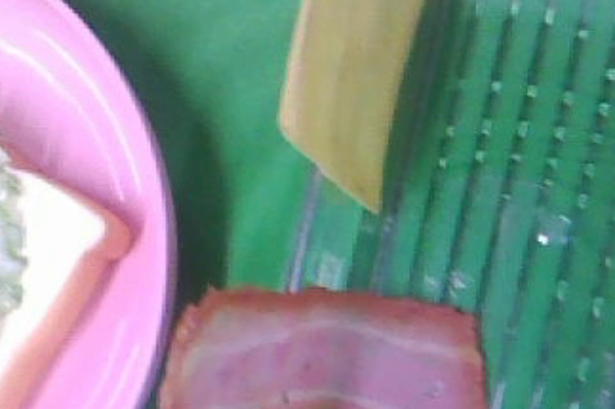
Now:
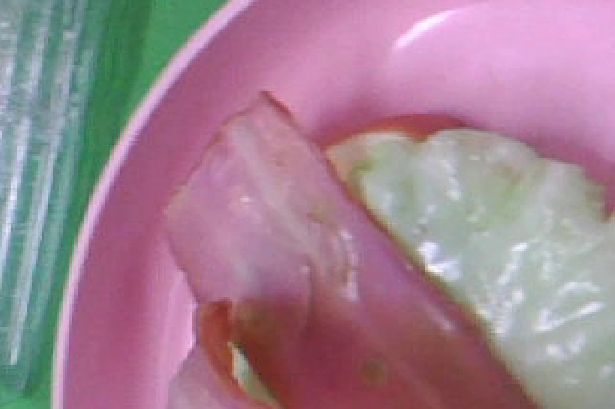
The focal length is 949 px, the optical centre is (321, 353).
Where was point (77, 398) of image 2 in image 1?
out of view
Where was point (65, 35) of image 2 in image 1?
out of view
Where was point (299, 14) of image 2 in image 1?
out of view
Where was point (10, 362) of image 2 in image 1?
out of view
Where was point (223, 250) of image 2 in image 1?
out of view
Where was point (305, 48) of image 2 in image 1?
out of view
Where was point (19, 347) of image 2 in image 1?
out of view
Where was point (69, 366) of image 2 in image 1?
out of view
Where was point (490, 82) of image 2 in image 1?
out of view
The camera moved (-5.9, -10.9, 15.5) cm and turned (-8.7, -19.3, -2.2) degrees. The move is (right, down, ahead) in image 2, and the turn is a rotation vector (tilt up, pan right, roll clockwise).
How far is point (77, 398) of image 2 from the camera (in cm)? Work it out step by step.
Same point in image 1: out of view, so can't triangulate
Depth by eye ≈ 22.9 cm
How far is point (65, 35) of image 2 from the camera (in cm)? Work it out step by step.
Same point in image 1: out of view, so can't triangulate
Depth by eye ≈ 26.1 cm
